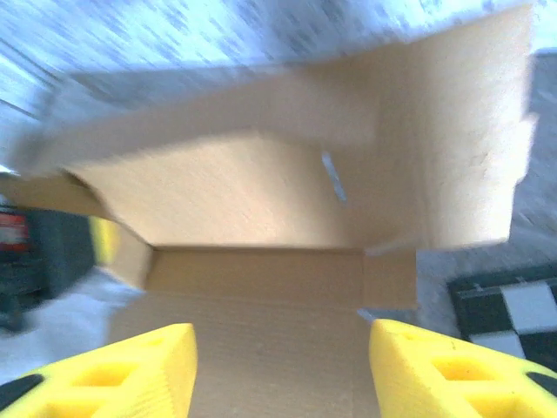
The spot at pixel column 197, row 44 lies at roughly 54.5 cm from the camera.
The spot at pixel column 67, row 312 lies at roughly 51.5 cm from the camera.
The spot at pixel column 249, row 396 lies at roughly 22.6 cm from the camera.
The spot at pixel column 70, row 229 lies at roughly 22.1 cm from the camera.
